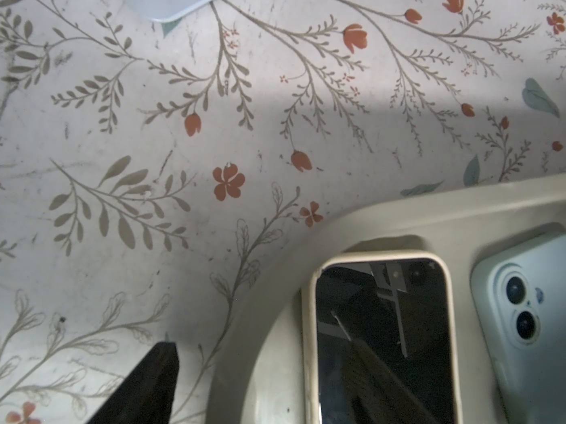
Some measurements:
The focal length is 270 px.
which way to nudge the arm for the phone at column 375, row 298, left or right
That's right.
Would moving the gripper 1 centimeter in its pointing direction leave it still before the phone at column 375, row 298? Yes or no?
yes
